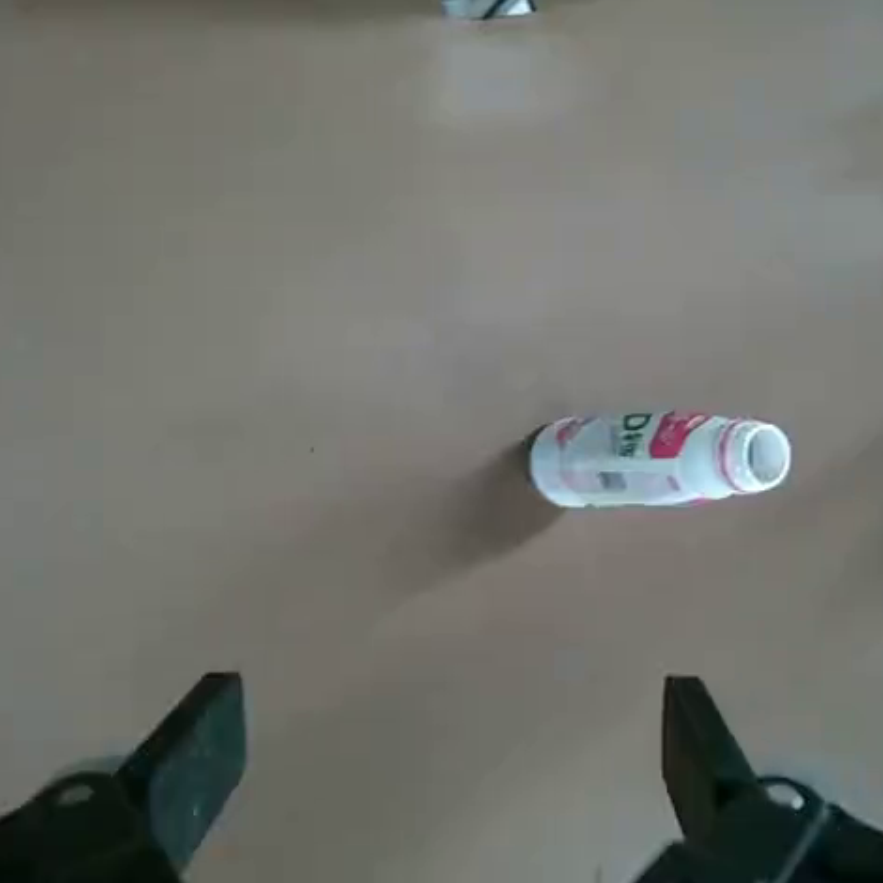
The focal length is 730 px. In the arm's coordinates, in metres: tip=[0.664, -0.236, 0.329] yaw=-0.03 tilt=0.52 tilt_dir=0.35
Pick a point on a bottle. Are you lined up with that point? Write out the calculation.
Bottle: pixel (641, 457)
Where the gripper would land: (243, 559)
Offset right in the image ≈ 0.207 m
Offset up in the image ≈ 0.061 m
Image right, in the arm's axes = (cos(yaw), sin(yaw)) = (cos(-0.03), sin(-0.03)) = (1.000, -0.030)
Image up, in the arm's axes = (-sin(yaw), cos(yaw)) = (0.030, 1.000)
Move = offset right · image right + offset up · image up = 0.207 · (1.000, -0.030) + 0.061 · (0.030, 1.000) = (0.209, 0.055) m
New position = tip + move = (0.664, -0.236) + (0.209, 0.055) = (0.873, -0.181) m
Length of the move = √(0.209² + 0.055²) = 0.216 m
Lined up (within 0.02 m)? 0.216 ≥ 0.02, so no
